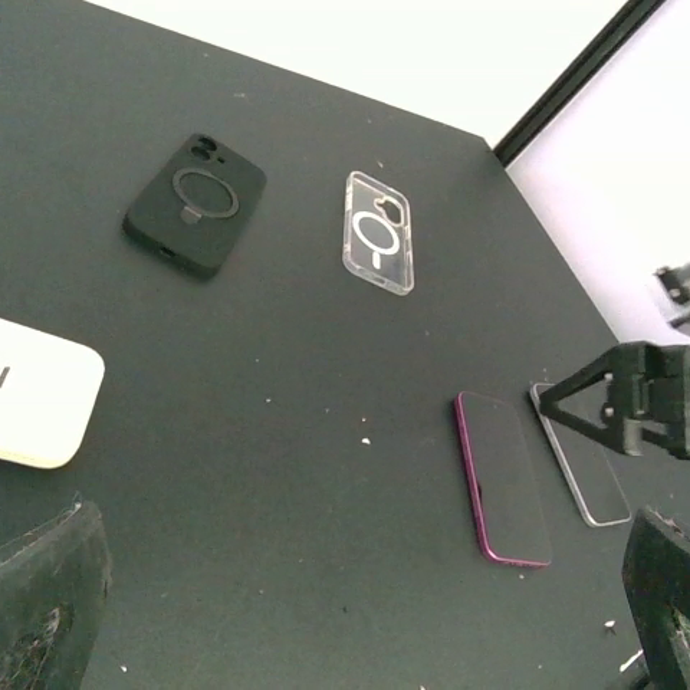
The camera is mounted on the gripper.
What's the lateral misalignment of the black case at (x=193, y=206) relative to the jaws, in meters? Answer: 0.135 m left
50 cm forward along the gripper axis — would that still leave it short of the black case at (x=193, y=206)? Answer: nope
